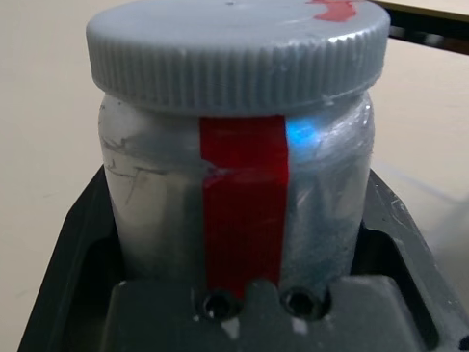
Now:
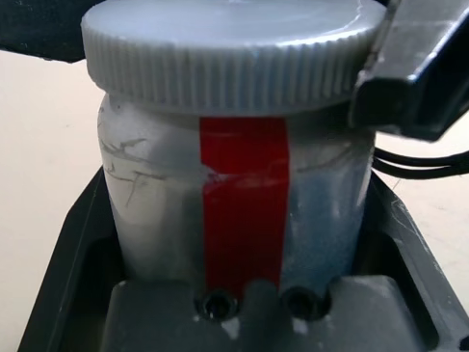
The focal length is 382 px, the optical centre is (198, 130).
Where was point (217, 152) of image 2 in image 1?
moved
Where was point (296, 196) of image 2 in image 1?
on the gripper
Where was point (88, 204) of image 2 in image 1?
on the gripper
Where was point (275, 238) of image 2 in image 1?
on the gripper
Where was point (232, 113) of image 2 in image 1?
on the gripper
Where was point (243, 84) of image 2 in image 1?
moved
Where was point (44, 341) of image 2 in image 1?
on the gripper
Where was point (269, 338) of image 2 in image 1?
on the gripper
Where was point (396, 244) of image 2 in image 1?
on the gripper
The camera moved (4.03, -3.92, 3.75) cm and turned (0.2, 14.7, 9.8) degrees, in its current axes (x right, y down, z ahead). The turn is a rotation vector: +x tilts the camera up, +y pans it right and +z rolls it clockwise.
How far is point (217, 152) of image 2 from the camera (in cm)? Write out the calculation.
In image 1: it moved, so can't triangulate
Depth ≈ 6.5 cm
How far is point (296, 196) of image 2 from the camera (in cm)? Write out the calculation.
In image 1: it moves with the camera, so can't triangulate
Depth ≈ 6.8 cm
